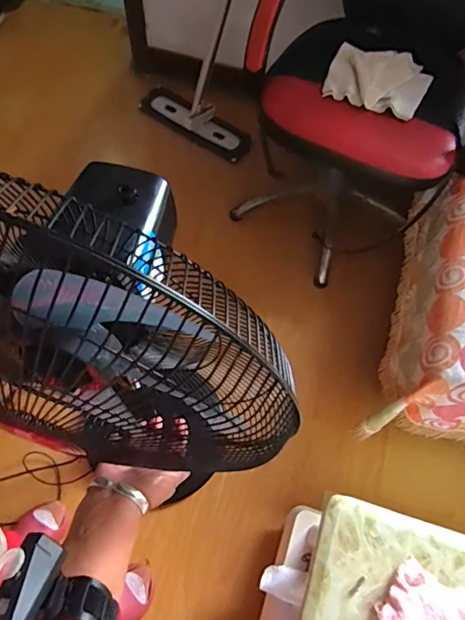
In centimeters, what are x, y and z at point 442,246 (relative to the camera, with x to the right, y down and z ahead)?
(45.5, -13.7, 110.7)

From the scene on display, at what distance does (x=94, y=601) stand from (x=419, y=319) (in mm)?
922

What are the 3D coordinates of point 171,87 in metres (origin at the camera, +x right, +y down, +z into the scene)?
(-0.211, -0.751, 1.684)

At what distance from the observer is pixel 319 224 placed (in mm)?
1468

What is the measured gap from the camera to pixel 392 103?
3.744ft

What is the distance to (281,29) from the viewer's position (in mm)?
1154

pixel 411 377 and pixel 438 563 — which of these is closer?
pixel 438 563

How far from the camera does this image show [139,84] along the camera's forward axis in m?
1.76

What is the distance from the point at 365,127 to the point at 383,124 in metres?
0.04

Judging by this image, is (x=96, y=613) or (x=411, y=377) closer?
(x=96, y=613)

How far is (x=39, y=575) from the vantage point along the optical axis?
0.35 metres

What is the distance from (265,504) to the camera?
1.17 meters

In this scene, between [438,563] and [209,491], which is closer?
[438,563]

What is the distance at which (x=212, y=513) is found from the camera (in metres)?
1.17

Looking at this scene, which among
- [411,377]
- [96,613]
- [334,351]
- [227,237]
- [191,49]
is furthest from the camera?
[191,49]

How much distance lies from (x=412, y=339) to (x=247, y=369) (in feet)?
2.53

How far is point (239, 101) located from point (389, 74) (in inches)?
23.09

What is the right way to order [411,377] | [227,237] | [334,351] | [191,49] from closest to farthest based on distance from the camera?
[411,377] < [334,351] < [227,237] < [191,49]

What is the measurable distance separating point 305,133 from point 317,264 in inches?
16.55

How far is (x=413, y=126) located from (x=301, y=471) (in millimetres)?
833

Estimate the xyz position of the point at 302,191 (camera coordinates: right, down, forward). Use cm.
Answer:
(20.4, -34.7, 148.0)

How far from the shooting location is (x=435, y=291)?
1065 mm

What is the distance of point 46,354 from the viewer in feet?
1.28
